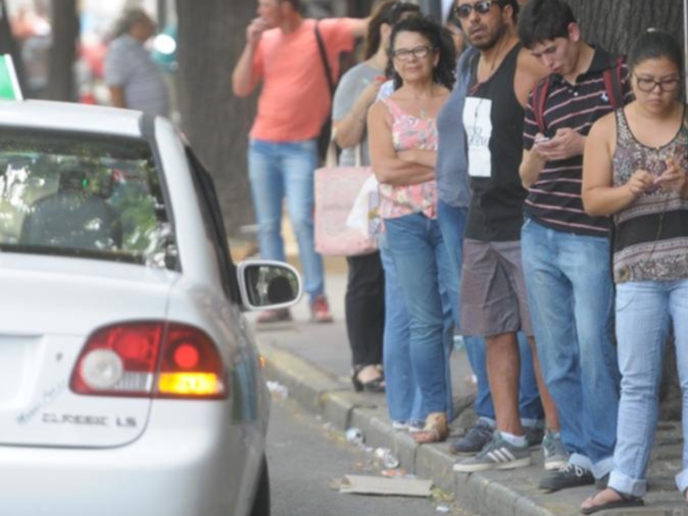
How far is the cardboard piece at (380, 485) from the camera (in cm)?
1720.3
